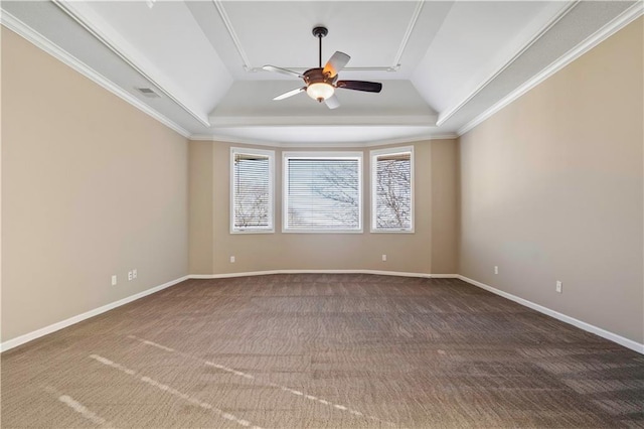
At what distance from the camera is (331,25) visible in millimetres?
3658

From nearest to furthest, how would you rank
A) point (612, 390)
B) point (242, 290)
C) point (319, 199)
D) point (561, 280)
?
point (612, 390) < point (561, 280) < point (242, 290) < point (319, 199)

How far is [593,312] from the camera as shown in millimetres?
3012

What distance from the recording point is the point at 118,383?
2111 millimetres

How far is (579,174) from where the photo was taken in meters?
3.19

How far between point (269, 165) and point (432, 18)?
4.04 meters

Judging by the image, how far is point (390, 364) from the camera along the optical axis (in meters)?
2.40

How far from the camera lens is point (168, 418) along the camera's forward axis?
174 centimetres

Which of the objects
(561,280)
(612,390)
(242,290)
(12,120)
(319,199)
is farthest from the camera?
(319,199)

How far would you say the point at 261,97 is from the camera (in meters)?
5.20

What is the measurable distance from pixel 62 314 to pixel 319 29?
4.18 m

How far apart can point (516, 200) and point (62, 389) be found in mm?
5040

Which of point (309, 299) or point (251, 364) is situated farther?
point (309, 299)

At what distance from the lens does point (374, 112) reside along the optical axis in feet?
17.5

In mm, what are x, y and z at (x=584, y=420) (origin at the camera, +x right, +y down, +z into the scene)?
(1457, 1144, 1722)

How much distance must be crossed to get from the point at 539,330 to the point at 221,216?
5.25 metres

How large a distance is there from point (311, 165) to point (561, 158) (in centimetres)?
441

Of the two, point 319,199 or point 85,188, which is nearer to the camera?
point 85,188

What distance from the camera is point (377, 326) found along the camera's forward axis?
3.25 metres

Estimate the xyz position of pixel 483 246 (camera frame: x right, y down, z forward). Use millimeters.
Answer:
(2637, 518, 5059)

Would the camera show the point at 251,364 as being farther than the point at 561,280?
No

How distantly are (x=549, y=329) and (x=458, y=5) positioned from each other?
11.4 feet

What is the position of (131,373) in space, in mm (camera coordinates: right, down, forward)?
(-1387, 1153, 2254)
